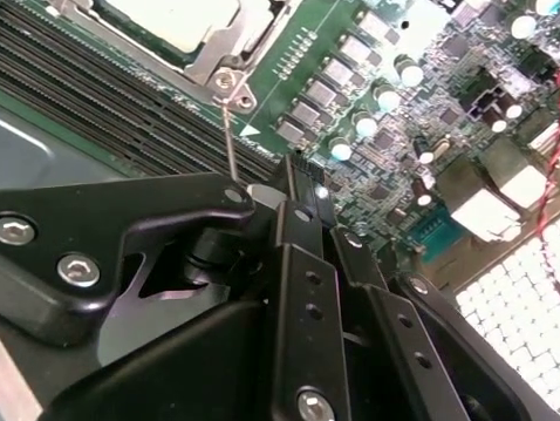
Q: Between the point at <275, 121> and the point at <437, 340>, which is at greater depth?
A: The point at <275, 121>
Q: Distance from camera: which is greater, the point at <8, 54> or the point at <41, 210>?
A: The point at <8, 54>
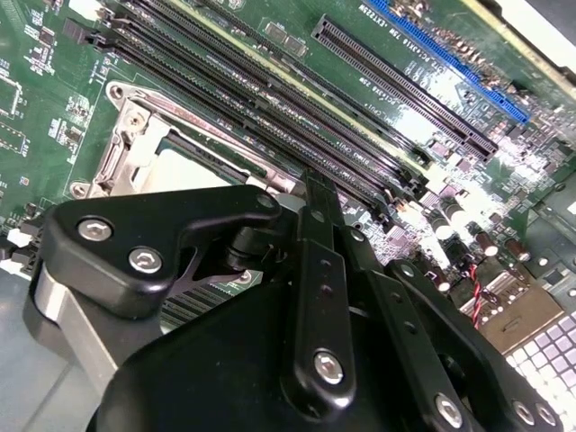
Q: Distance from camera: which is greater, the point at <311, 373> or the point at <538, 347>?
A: The point at <538, 347>
